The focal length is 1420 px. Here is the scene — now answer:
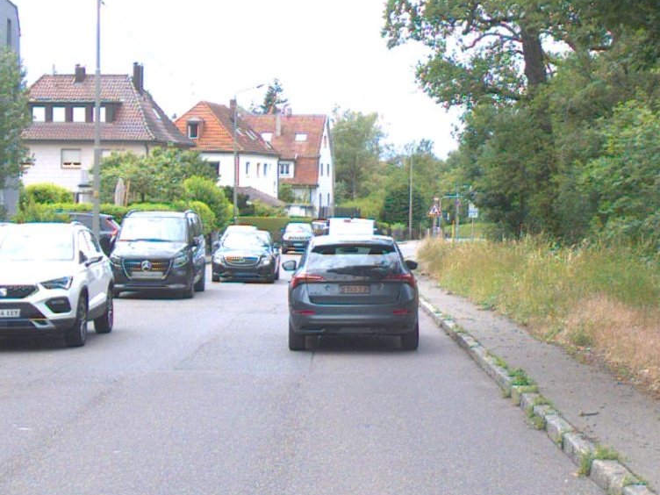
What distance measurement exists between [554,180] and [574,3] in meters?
34.3

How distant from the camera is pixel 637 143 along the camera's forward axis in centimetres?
3428

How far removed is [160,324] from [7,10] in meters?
40.5

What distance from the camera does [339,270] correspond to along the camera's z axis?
17519mm

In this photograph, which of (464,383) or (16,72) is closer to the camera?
(464,383)

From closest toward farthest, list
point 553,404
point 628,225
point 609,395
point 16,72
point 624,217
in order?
1. point 553,404
2. point 609,395
3. point 628,225
4. point 624,217
5. point 16,72

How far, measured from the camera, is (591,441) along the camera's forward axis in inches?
407

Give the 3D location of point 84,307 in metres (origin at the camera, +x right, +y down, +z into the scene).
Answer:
(-3.22, 0.75, 18.81)

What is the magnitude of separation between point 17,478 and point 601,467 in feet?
12.5

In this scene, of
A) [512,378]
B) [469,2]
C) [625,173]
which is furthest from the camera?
[469,2]

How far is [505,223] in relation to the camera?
57.3m

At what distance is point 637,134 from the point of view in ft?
113

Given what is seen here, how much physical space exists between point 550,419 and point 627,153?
24.2 metres

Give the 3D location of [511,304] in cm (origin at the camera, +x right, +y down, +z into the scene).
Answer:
(324, 96, 2517)

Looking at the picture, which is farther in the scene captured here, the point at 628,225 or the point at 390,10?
the point at 390,10

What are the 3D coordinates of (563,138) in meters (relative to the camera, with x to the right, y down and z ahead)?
(8.03, -3.57, 48.35)

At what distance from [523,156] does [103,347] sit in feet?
105

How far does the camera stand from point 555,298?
21234 mm

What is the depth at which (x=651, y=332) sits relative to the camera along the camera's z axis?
701 inches

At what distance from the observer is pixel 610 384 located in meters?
14.2

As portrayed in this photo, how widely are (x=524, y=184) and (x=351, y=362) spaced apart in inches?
1275

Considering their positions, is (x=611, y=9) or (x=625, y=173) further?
(x=625, y=173)

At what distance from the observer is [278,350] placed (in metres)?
19.5
